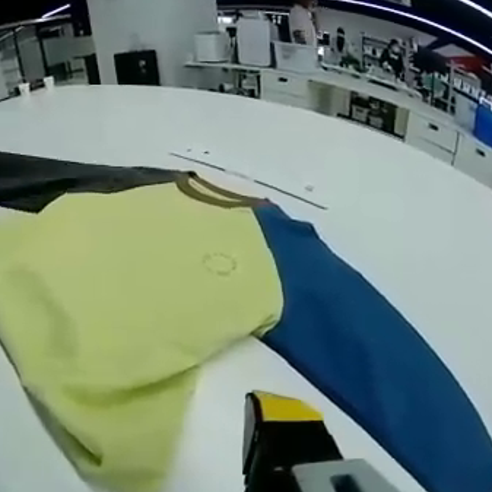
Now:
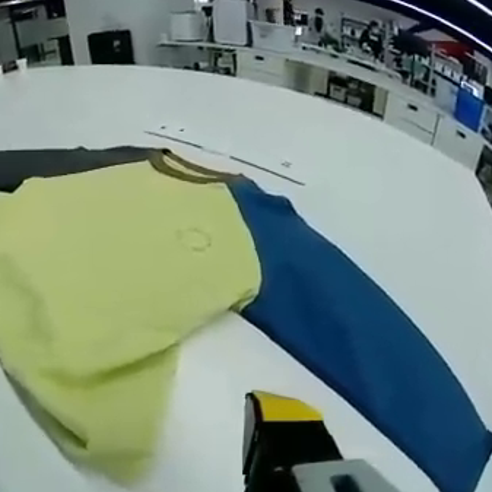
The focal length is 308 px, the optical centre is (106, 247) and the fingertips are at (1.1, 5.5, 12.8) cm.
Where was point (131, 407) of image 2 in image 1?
[148, 427]
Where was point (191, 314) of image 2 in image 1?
[213, 337]
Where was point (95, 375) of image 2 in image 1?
[114, 394]
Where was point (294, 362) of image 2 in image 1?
[311, 388]
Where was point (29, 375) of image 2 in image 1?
[48, 392]
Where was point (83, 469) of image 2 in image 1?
[97, 487]
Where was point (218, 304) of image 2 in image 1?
[239, 328]
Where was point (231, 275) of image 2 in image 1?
[253, 299]
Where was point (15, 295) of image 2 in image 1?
[38, 311]
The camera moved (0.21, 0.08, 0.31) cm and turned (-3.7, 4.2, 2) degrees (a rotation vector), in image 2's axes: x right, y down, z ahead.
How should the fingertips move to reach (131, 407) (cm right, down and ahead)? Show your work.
In image 1: (148, 427)
Lens distortion: too large to triangulate
Estimated depth ≈ 17.5 cm
Right of the camera ≈ 1.6 cm
Down from the camera ≈ 10.1 cm
From the fingertips = (right, down, depth) - fingertips = (1.6, 10.1, 17.5) - (1.1, 5.5, 12.8) = (0.5, 4.6, 4.7) cm
If I closed now, would that point be between the fingertips? no
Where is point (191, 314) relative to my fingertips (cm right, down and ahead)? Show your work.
In image 1: (213, 337)
Lens distortion: too large to triangulate
Estimated depth ≈ 21.8 cm
Right of the camera ≈ 6.3 cm
Down from the camera ≈ 5.0 cm
From the fingertips = (right, down, depth) - fingertips = (6.3, 5.0, 21.8) - (1.1, 5.5, 12.8) = (5.2, -0.5, 9.0) cm
If I closed now, would that point be between the fingertips? no
